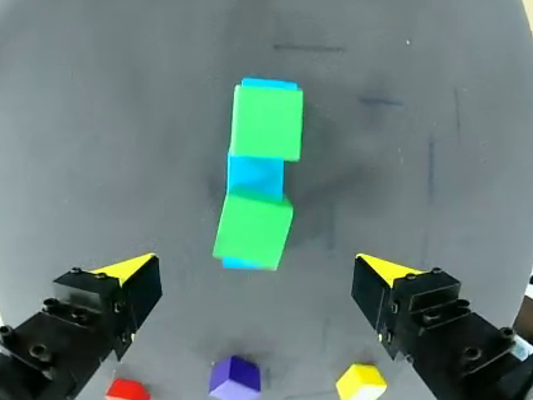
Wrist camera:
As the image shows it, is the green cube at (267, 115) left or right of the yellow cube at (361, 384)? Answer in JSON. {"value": "left"}
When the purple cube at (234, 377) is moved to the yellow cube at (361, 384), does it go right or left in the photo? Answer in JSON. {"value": "right"}
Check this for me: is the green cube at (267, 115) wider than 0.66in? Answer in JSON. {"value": true}
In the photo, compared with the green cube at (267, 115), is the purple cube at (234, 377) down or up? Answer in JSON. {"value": "down"}
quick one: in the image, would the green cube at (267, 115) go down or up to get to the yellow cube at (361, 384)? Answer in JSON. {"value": "down"}
